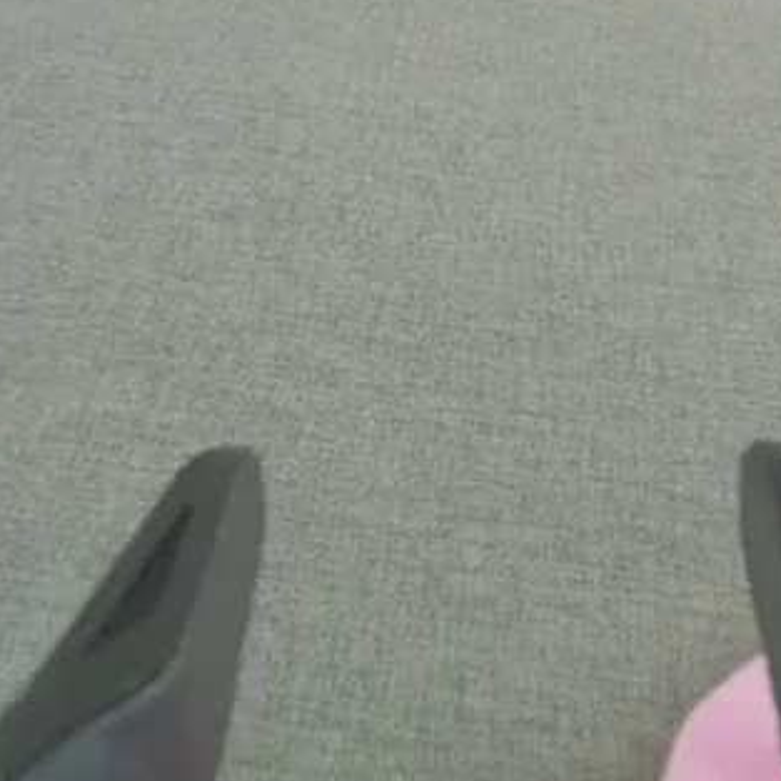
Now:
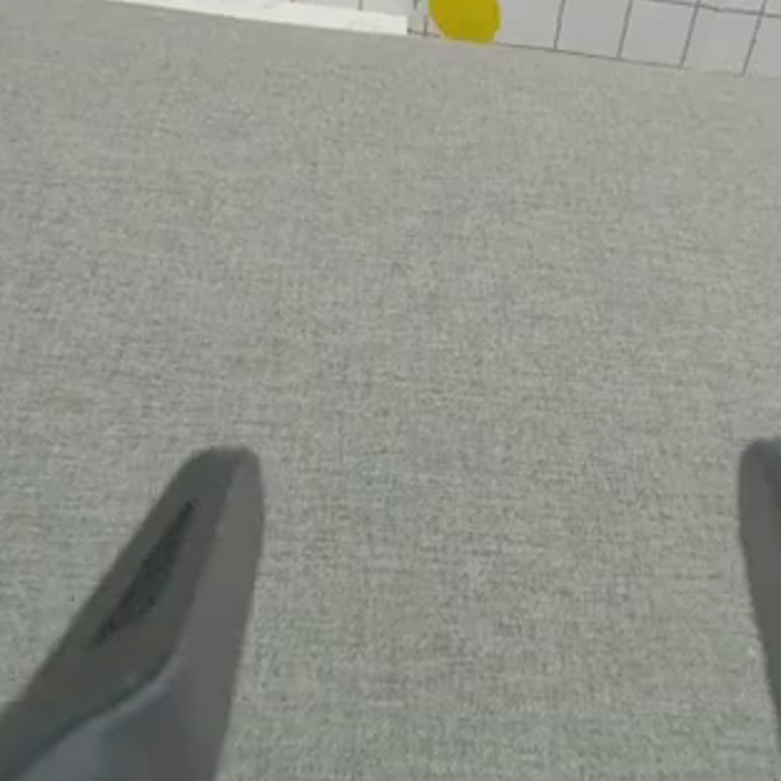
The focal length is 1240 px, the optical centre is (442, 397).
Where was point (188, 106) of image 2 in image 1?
[423, 35]
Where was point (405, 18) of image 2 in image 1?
out of view
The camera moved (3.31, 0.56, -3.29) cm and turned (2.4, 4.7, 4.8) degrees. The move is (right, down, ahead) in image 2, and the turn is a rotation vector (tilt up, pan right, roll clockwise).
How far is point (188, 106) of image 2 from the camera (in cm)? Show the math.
Same point in image 1: (423, 35)
Lens distortion: small
With the camera's turn undone = (423, 35) rotated by (-2.4, -4.7, -4.8) degrees = (294, 96)
Disparity in x = 294 − 188 = 106 px
Pixels from centre = 294 − 442 = -148 px
Depth = (focal length × move right − pixels from centre × move ahead) ÷ disparity = (1240 × 3.31 − (-148) × (-3.29)) ÷ 106 = (4104.4 − 486.92) ÷ 106 = 3617.48 ÷ 106 = 34.1 cm
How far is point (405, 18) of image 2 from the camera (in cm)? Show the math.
Same point in image 1: out of view, so can't triangulate
Depth by eye ≈ 86.0 cm
